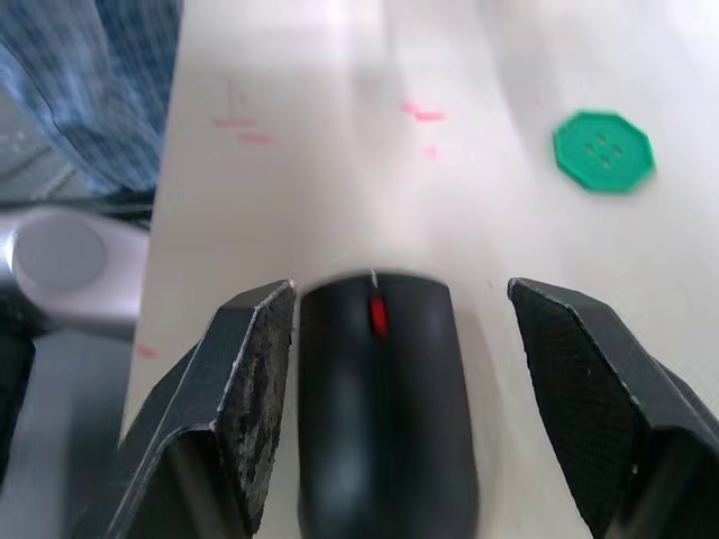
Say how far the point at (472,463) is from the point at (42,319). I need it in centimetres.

Close to 32.2 cm.

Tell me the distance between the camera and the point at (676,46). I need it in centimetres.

Approximately 23.3 cm.

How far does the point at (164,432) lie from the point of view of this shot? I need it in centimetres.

Estimated at 5.7 cm.

